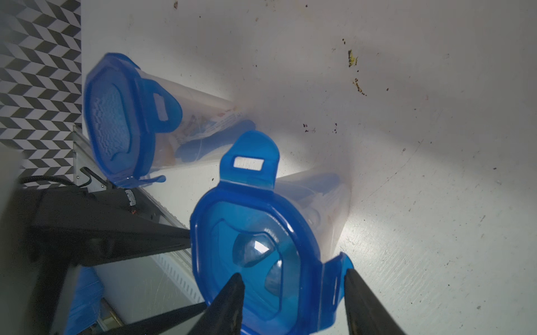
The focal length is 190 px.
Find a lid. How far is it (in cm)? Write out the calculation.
Position in the image: (125, 110)
Edge pixels: (111, 181), (140, 75)
Size in pixels = √((140 − 111)² + (181 − 75)²) = 110 px
Actual size ≈ 7.9 cm
Distance from the camera = focal length × actual size / size in pixels = 190 × 7.9 / 110 = 13.6 cm
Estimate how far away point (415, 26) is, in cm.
16.6
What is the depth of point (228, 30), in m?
0.25
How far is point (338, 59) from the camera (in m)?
0.20
